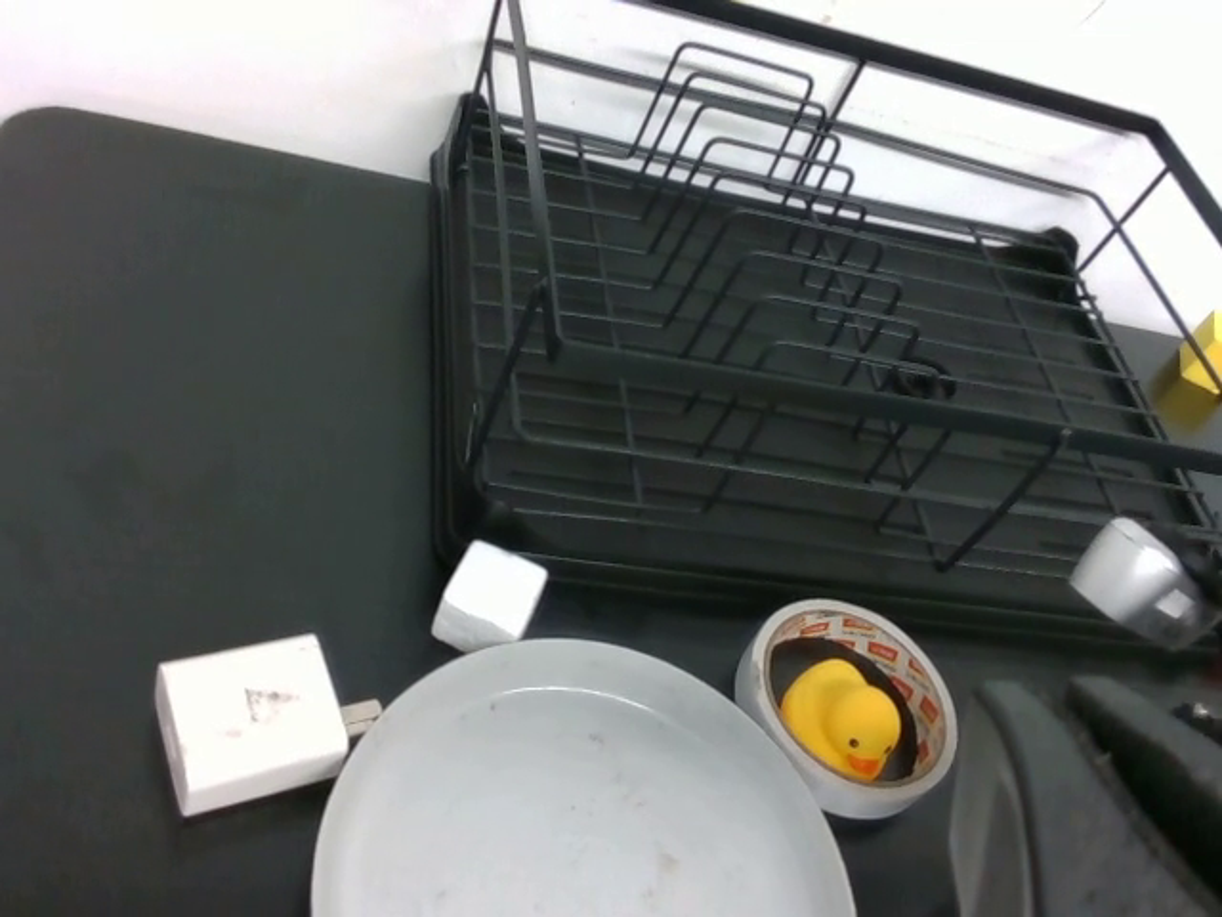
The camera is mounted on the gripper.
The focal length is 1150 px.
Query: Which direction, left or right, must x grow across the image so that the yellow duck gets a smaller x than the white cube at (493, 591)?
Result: left
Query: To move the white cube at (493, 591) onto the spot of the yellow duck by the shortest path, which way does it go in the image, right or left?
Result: right
